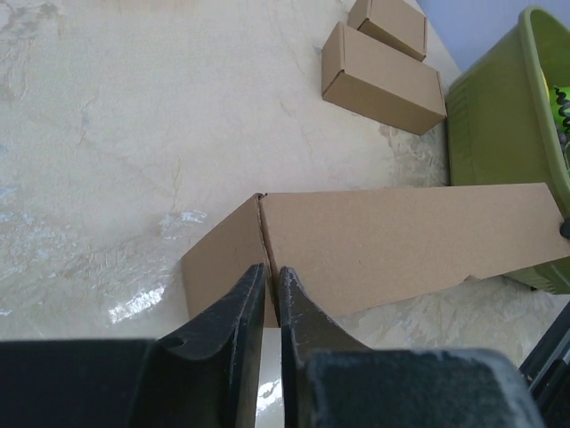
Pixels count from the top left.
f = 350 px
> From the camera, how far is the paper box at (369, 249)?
0.172 meters
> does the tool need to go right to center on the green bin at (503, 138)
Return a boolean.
True
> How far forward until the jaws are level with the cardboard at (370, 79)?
0.352 meters
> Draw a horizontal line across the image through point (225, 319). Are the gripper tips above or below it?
Above
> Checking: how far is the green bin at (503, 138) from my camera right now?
0.434 meters
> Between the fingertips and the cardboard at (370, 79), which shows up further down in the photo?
The fingertips
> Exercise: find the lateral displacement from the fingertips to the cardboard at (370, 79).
Right by 0.115 meters
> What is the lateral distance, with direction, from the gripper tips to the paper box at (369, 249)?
Right by 0.047 meters
